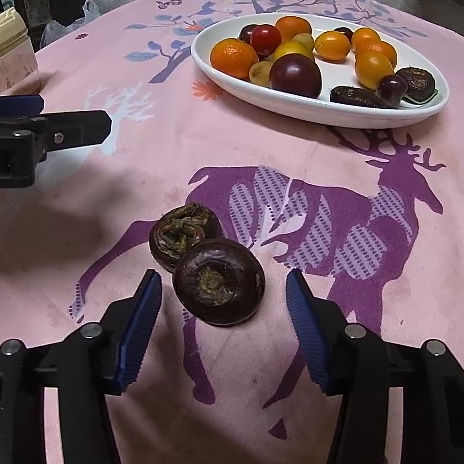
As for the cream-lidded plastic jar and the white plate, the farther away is the cream-lidded plastic jar.
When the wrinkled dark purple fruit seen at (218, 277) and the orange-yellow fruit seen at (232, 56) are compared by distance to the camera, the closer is the wrinkled dark purple fruit.
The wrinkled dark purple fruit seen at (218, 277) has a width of 37 mm.
